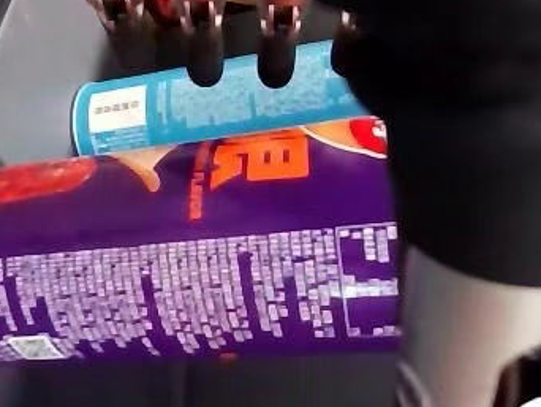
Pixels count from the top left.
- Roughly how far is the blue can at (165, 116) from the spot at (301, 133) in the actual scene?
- Around 131 mm
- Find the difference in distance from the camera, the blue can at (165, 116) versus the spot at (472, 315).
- Around 170 mm
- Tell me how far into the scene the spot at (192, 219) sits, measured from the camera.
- Around 112 mm
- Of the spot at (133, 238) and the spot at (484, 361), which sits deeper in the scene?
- The spot at (133, 238)
